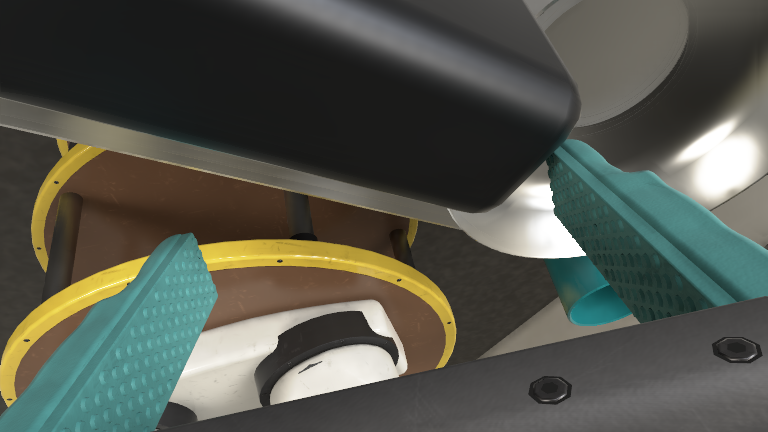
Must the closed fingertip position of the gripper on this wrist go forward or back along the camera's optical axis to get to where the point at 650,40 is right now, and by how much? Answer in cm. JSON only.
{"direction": "forward", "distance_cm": 29.5}

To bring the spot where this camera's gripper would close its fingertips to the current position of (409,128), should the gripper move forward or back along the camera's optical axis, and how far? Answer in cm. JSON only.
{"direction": "back", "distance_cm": 5.2}

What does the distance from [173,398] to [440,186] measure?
0.628 metres

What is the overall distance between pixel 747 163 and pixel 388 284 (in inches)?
14.66

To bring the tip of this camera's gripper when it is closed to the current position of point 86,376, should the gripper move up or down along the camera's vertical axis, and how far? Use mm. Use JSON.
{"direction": "down", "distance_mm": 30}

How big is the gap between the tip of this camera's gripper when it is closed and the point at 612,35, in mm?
367

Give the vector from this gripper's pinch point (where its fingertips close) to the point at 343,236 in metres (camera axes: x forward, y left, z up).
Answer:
(0.779, 0.063, -0.031)

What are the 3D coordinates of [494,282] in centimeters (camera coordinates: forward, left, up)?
(257.7, -48.1, -29.0)

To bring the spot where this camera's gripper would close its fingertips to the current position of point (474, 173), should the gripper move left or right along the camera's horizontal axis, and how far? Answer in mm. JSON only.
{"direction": "right", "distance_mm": 26}

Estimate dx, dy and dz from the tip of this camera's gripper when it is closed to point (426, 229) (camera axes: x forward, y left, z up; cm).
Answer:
(198.0, -15.9, -4.7)

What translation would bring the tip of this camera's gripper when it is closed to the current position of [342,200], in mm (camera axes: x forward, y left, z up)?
(385, 37, 17)

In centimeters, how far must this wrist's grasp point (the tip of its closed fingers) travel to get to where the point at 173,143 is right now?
33.8

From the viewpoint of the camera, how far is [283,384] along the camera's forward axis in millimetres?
634

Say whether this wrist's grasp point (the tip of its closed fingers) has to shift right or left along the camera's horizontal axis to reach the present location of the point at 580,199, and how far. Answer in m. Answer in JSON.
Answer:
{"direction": "right", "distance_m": 0.053}

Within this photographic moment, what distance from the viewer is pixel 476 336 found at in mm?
2972

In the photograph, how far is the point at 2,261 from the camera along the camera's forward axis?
1846 mm

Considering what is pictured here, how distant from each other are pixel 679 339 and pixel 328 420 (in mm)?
42

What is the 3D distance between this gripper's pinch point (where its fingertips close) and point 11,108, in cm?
36.0

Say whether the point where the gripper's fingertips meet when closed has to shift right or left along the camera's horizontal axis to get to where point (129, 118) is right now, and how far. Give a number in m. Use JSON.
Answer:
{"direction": "left", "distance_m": 0.048}

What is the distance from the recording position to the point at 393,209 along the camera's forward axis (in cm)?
59.7
